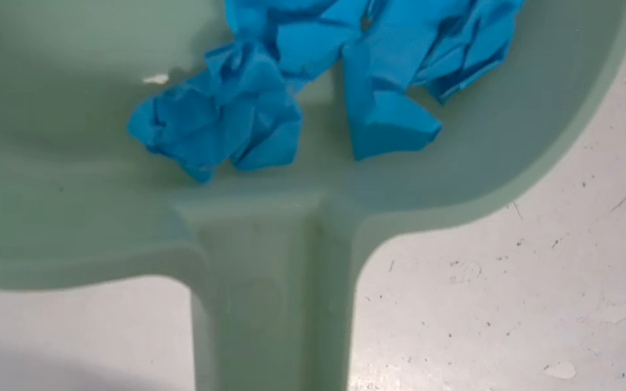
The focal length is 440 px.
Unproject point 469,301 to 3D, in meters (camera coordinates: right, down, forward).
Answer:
(0.100, 0.067, 0.313)

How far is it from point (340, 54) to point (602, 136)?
25.9 cm

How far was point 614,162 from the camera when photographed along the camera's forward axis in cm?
30.9

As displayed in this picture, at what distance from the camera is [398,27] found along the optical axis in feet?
0.346

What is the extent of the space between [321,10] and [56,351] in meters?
0.335

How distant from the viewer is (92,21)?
0.091 metres

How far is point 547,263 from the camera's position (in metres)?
0.312

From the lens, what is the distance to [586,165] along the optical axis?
1.015 feet

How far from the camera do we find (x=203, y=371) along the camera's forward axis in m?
0.071

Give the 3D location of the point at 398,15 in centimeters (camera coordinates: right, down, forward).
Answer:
(1.7, -3.6, 10.5)

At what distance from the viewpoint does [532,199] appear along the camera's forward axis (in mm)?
310

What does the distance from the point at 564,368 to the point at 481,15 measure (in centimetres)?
28.0

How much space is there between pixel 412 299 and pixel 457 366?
5.3 centimetres

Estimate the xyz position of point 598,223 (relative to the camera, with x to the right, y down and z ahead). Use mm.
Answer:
(169, 19, 311)

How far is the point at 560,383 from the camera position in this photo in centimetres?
31.6

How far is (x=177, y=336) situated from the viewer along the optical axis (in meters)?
0.311

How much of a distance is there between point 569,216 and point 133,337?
0.305 m
